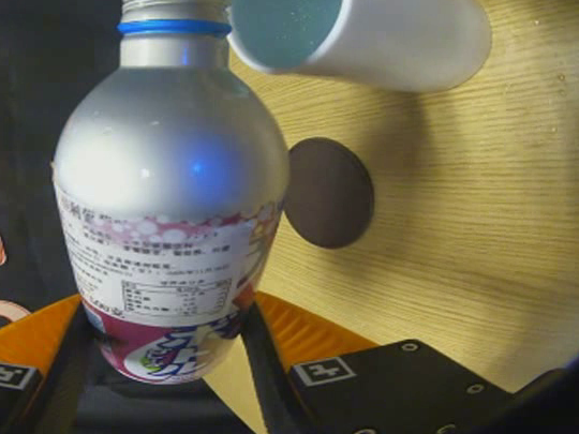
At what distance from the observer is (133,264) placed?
8.0cm

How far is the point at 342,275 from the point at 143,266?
16.8 cm

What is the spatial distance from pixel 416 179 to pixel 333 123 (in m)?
0.064

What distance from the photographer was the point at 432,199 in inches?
6.47

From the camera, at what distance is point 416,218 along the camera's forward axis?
175mm

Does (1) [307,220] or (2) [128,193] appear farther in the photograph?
(1) [307,220]

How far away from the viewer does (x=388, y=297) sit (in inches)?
7.93

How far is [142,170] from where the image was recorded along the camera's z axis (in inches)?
2.68

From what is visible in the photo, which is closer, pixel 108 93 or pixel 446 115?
pixel 108 93

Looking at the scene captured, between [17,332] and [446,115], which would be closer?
[17,332]

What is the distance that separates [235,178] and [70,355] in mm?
80

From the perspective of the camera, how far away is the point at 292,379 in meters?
0.084

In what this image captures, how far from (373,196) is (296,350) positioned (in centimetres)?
11.5

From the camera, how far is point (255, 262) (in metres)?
0.101

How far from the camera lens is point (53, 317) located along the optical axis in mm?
101

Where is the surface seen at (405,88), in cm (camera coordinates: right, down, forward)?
(5.6, -5.9, 14.0)

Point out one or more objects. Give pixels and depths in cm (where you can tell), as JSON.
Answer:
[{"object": "cup", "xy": [354, 10], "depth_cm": 8.7}, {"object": "coaster", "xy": [330, 192], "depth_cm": 21.5}, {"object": "bottle", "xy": [168, 182], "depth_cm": 7.0}, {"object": "table", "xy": [532, 203]}]

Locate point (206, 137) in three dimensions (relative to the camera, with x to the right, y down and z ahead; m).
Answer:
(-0.018, -0.020, 0.073)
